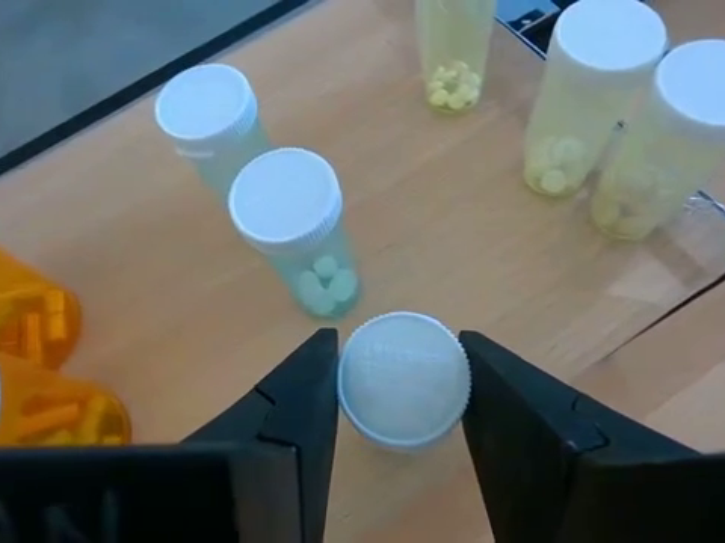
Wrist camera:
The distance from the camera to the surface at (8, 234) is 0.20 metres.
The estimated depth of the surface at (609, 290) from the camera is 0.16 metres.
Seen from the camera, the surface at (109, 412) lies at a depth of 0.16 metres.
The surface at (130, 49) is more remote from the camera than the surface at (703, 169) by 1.60 metres.
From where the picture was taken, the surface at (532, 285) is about 0.17 metres away.
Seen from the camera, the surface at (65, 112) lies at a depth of 1.64 metres.
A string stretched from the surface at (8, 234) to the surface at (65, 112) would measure 1.76 metres.
